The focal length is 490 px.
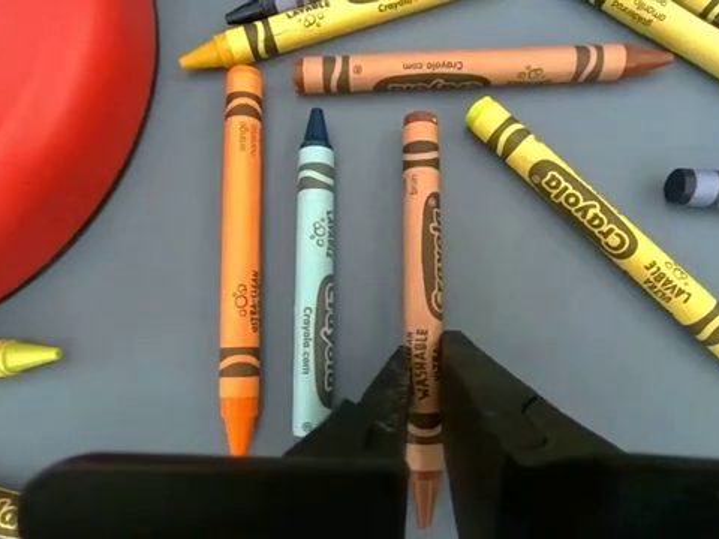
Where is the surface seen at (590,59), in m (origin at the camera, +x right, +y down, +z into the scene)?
(0.053, -0.048, 0.111)

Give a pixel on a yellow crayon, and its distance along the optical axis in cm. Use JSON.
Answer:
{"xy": [617, 238], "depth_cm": 10.4}

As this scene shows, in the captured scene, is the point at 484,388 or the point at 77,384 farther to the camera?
the point at 77,384

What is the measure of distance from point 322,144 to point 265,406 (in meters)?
0.059

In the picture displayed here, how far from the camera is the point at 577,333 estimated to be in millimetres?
106

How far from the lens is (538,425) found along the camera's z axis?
0.215 feet

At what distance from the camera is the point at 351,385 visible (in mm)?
107

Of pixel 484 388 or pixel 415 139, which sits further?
pixel 415 139

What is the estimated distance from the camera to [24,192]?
9.8cm

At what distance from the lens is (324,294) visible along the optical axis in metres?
0.104

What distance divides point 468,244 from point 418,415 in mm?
40

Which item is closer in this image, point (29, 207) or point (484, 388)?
point (484, 388)

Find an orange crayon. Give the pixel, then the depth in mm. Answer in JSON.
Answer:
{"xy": [238, 256], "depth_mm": 106}

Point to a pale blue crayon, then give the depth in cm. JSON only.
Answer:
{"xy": [310, 270], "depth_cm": 10.5}

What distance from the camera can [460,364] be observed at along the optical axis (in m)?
0.087

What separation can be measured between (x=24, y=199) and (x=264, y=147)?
0.169 ft

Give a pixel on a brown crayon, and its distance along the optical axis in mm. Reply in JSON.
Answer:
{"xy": [421, 262], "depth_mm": 103}

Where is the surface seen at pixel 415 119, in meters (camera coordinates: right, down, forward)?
(0.013, -0.034, 0.109)

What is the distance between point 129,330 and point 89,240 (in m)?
0.024

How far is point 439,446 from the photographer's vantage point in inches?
3.62

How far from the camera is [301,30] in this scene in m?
0.116
